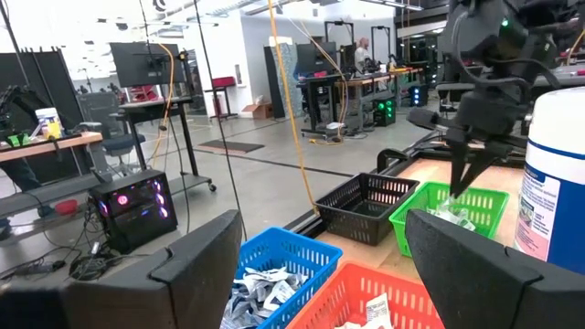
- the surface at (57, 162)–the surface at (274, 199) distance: 157 cm
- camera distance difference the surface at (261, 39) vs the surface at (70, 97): 252 cm
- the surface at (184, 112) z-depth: 265 cm
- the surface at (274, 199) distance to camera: 236 cm
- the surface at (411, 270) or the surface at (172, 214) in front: The surface at (411, 270)
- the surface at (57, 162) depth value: 206 cm
